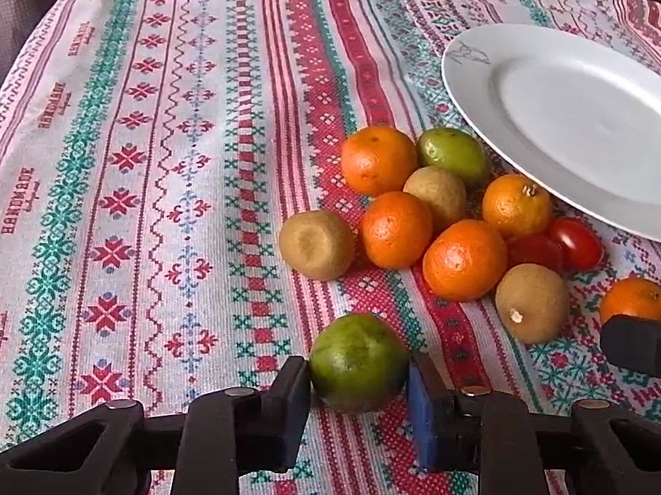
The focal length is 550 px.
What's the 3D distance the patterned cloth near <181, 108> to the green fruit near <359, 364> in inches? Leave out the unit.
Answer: 7.3
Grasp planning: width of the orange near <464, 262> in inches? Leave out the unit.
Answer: 1.2
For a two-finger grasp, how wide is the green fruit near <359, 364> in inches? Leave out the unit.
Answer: 1.1
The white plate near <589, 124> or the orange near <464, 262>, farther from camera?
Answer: white plate
